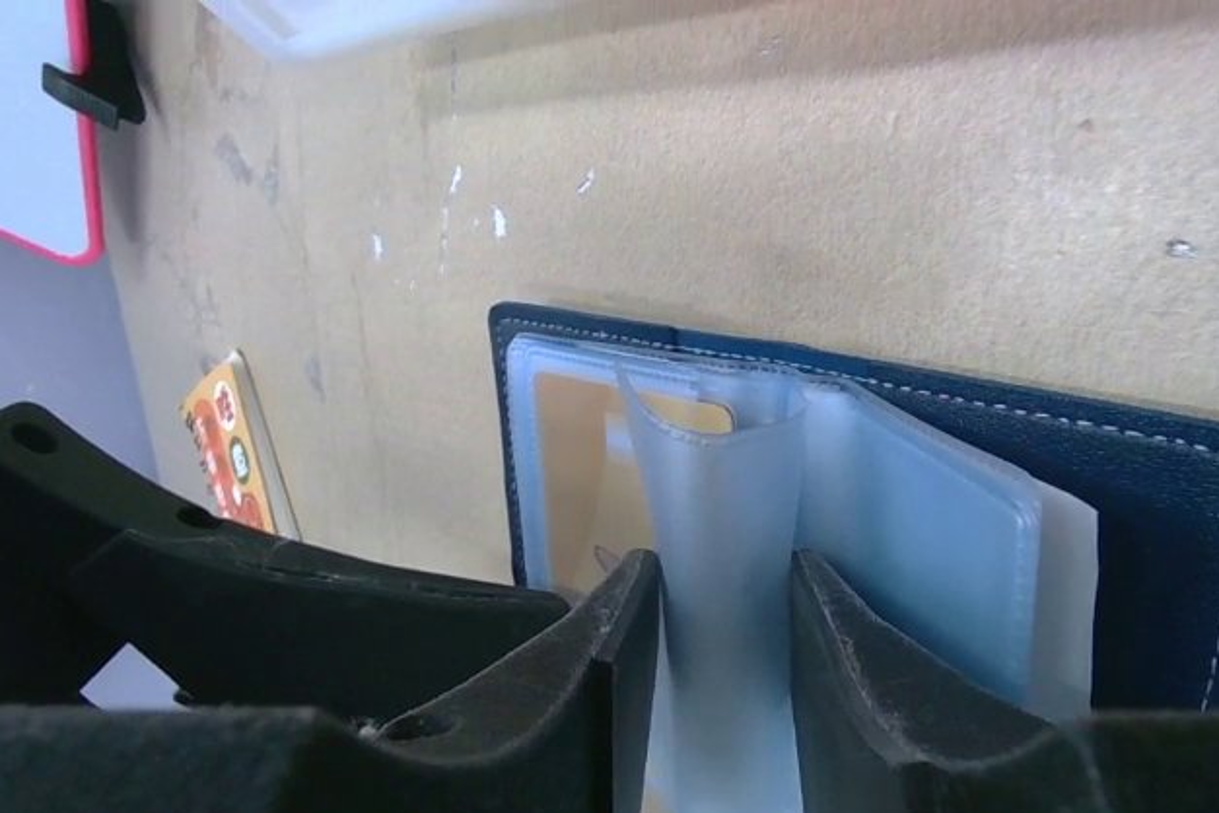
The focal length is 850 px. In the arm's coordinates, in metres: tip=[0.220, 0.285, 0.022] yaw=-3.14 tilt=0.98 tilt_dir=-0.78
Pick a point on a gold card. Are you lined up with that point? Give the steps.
Gold card: pixel (597, 520)
Where the gripper would land, going straight down: (775, 548)
Gap right in the image ~ -0.034 m
Gap up in the image ~ 0.001 m
Image right, in the arm's axes = (cos(yaw), sin(yaw)) = (cos(-3.14), sin(-3.14)) = (-1.000, -0.002)
Image up, in the arm's axes = (-sin(yaw), cos(yaw)) = (0.002, -1.000)
Move = gap right * image right + gap up * image up = -0.034 * (-1.000, -0.002) + 0.001 * (0.002, -1.000) = (0.034, -0.001) m
Target = tip + move = (0.220, 0.285) + (0.034, -0.001) = (0.254, 0.284) m
Length of the move = sqrt(0.034**2 + (-0.001)**2) = 0.034 m
Lined up (within 0.02 m)? 0.034 >= 0.02, so no
